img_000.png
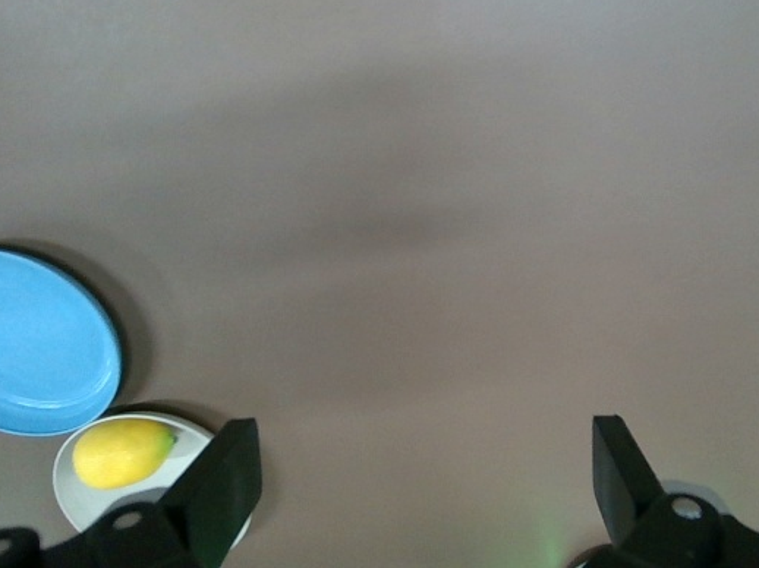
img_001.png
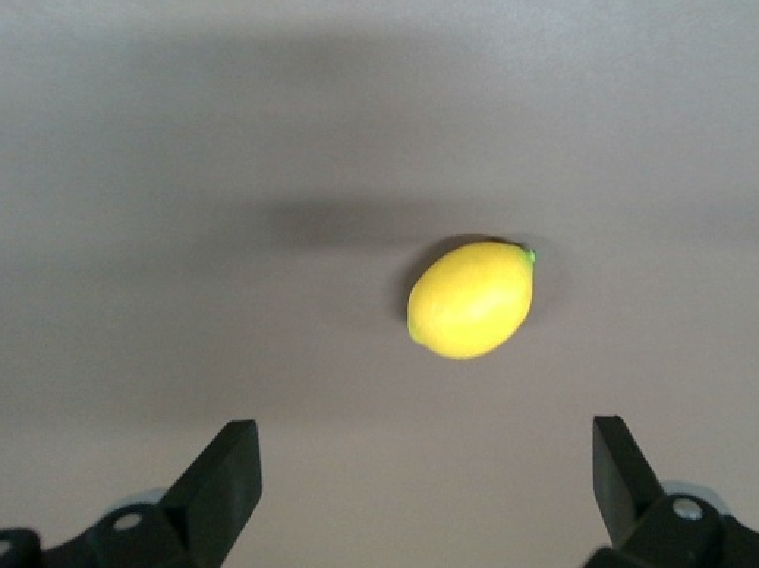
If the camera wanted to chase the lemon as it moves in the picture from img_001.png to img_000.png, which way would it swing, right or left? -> left
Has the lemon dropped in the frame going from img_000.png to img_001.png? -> no
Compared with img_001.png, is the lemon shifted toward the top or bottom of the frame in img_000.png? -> bottom
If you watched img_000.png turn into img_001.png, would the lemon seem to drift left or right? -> right
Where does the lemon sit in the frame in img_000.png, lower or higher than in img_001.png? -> lower
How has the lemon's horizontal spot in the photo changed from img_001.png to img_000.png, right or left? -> left
